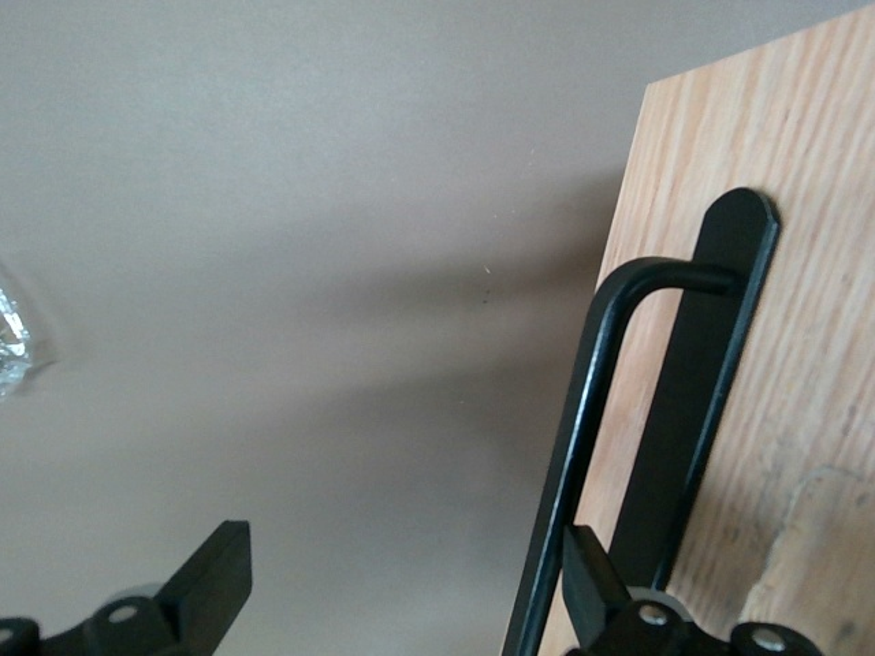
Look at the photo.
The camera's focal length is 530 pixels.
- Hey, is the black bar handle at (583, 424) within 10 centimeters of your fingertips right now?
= yes
